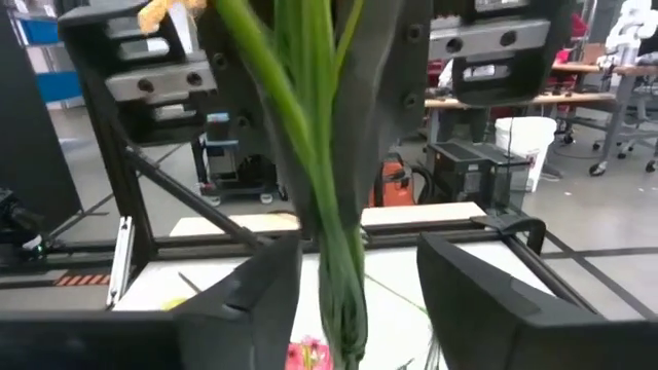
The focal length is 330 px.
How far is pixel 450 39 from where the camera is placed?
12.2 centimetres

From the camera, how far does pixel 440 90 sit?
329.8cm

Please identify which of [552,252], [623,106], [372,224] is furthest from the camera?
[623,106]

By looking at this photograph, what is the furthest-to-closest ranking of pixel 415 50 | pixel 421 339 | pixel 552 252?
pixel 552 252 > pixel 421 339 > pixel 415 50

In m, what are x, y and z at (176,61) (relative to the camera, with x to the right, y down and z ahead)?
(-0.060, -0.049, 0.129)

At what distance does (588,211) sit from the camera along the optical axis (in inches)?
100.49

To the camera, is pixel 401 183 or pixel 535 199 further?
pixel 535 199

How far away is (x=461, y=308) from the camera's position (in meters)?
0.08

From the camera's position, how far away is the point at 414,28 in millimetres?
107

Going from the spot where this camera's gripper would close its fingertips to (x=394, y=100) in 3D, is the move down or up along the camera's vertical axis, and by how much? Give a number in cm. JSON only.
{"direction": "up", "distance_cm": 5.0}

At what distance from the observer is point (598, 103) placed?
10.260ft

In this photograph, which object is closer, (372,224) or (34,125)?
(372,224)

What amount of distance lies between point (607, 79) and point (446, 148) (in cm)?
195.5

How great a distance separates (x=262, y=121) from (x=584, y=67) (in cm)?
418.4

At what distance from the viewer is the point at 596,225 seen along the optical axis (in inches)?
92.99

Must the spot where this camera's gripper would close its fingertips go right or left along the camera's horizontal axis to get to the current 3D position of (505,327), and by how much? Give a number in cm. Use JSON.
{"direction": "right", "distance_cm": 2.2}

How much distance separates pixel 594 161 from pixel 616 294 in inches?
91.09

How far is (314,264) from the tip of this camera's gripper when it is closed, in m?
0.54

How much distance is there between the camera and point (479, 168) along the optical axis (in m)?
2.17

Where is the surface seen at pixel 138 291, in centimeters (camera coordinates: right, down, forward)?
(-33.5, 18.3, 57.4)

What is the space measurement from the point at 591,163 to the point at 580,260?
2029mm

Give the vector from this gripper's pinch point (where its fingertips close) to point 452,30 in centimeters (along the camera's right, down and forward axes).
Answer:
(3.4, -7.6, 1.2)

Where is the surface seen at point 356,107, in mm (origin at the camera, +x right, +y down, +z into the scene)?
(7, -20, 86)

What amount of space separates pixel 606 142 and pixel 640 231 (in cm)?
139.4

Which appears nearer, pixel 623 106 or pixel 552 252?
pixel 552 252

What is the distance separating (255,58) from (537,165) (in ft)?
10.52

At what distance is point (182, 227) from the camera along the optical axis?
765 mm
